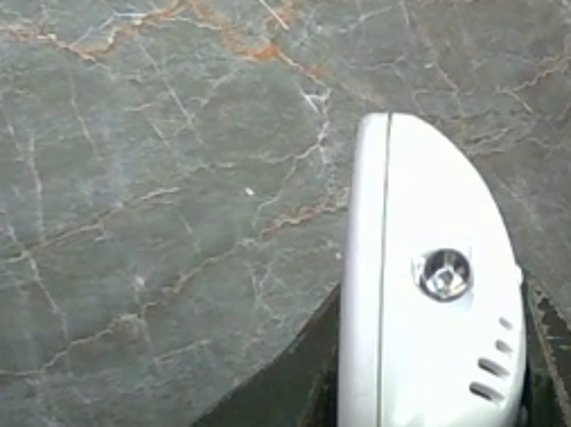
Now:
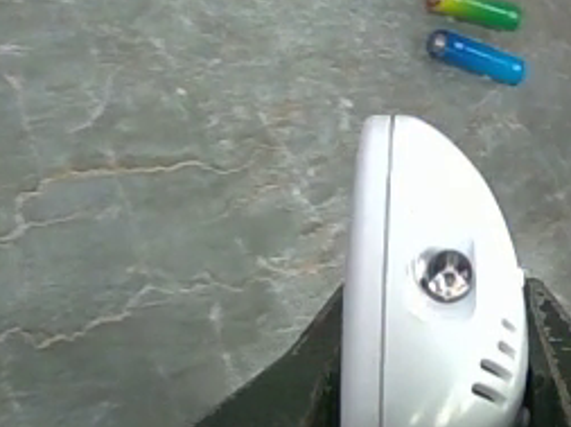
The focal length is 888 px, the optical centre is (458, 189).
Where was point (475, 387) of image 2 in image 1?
moved
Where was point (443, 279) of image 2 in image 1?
moved
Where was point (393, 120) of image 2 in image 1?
moved
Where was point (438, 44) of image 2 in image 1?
hidden
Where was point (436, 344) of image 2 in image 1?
moved
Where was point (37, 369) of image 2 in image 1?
out of view
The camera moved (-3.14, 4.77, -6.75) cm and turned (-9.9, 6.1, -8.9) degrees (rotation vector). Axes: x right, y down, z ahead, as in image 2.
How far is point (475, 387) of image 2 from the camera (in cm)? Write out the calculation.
In image 1: it moved, so can't triangulate
Depth by eye ≈ 8.8 cm
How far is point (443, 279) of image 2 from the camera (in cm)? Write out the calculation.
In image 1: it moved, so can't triangulate
Depth by eye ≈ 8.9 cm
